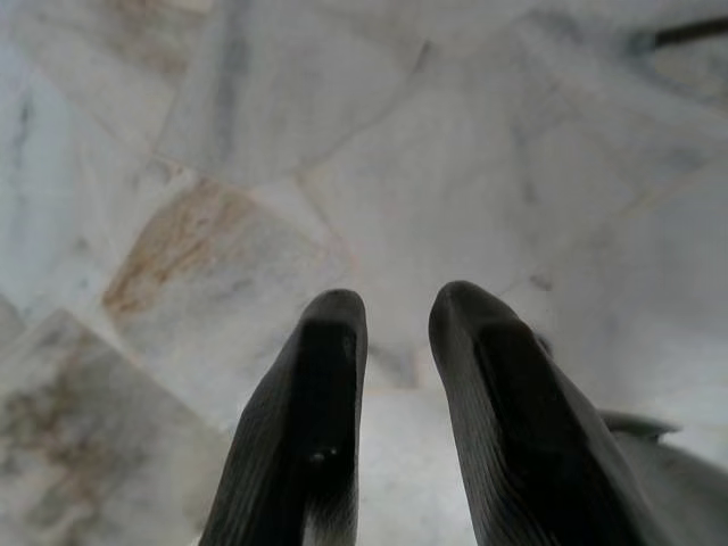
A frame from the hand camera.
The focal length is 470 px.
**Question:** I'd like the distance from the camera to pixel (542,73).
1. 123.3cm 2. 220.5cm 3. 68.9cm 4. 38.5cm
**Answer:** 3

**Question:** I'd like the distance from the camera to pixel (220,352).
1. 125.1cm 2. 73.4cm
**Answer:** 2

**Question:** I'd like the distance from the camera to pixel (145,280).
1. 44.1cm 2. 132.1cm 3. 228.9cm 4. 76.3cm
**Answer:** 4

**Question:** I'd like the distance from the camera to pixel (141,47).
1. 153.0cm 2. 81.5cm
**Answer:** 2

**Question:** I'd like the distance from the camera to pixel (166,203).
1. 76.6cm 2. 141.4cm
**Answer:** 1

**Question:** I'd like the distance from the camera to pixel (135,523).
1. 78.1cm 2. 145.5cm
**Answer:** 1

